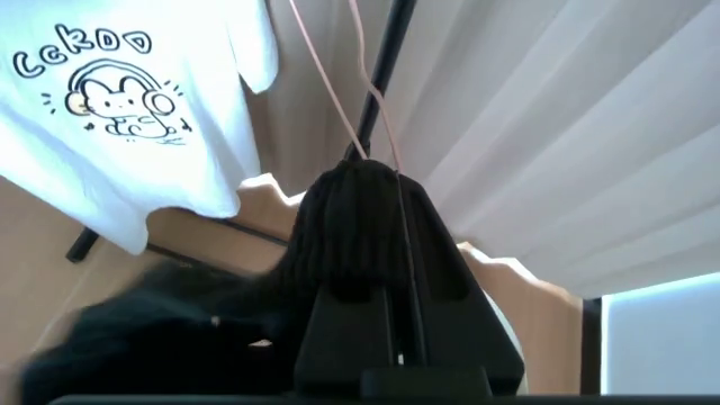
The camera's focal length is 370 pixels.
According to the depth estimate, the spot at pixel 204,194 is 858 millimeters from the camera.
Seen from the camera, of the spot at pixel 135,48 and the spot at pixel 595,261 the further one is the spot at pixel 595,261.
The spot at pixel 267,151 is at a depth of 1049 millimeters.
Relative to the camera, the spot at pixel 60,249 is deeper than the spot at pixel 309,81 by 303 millimeters.
